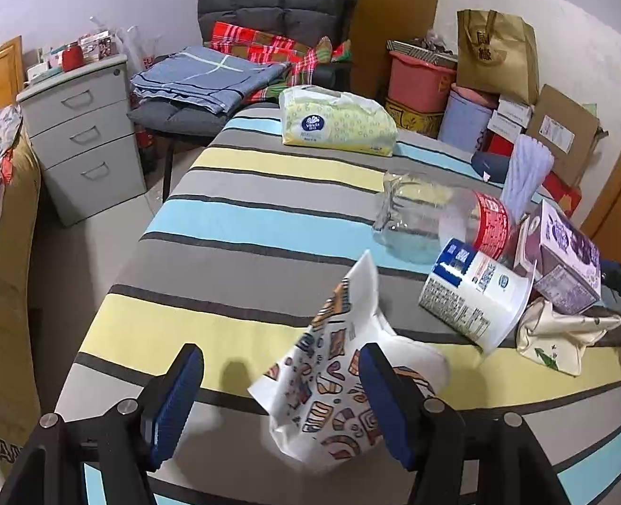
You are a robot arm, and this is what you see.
Quick one: depth of the crumpled patterned paper wrapper at (334,385)?
A. 12.4 centimetres
B. 24.8 centimetres
A.

Give me the direct distance from the white yogurt cup at (476,295) to the striped table at (240,243).
A. 15.2 centimetres
B. 22.3 centimetres
C. 10.3 centimetres
D. 32.8 centimetres
A.

At what distance from the camera does the tissue pack at (334,122) appear?
A. 29.3 centimetres
B. 6.1 centimetres
C. 13.4 centimetres
A.

Which object lies further away from the lens, the striped table at (240,243) or the surface at (91,420)?
A. the surface at (91,420)
B. the striped table at (240,243)
B.

Estimate the distance between the camera and the surface at (396,465).
A. 10.6 centimetres
B. 7.1 centimetres
C. 4.8 centimetres
A.

Need the closer of the surface at (205,193) and the surface at (506,349) to the camera.
A. the surface at (205,193)
B. the surface at (506,349)
B.

